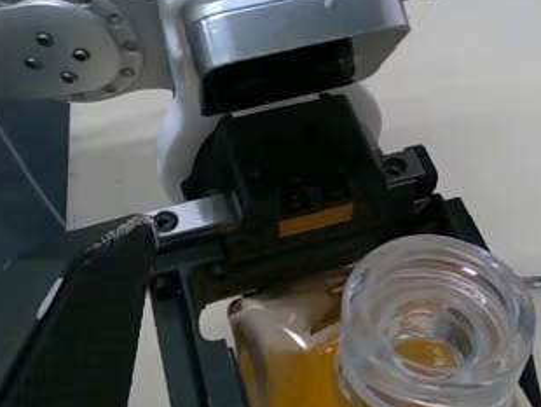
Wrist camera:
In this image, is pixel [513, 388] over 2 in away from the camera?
Yes
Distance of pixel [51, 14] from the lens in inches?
8.1
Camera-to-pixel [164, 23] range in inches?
4.8
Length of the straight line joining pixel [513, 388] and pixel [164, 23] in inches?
3.3
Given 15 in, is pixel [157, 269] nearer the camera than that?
Yes
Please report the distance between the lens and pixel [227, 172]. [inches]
6.3
